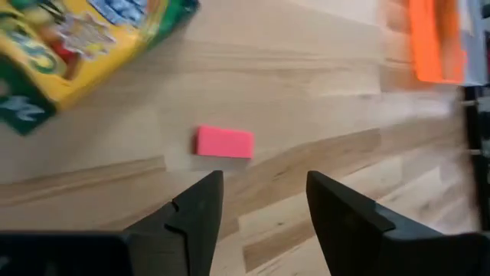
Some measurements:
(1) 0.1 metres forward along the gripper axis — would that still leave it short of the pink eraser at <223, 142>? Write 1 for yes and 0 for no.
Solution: 0
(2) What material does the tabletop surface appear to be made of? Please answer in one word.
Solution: Wood
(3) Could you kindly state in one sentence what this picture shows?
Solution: The picture shows a close view of a gripper positioned near a small pinkish-red block, with a colourful package and an orange object nearby.
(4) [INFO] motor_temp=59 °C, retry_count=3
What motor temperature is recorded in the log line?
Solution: The recorded motor temperature is 59 °C.
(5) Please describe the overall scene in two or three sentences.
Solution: A small pinkish-red rectangular block rests on a light surface with a striped grain, with two dark gripper fingers reaching in from the bottom of the view. A colourful green and yellow package lies at the upper left, and a bright orange object is visible at the upper right. The image is somewhat blurry.
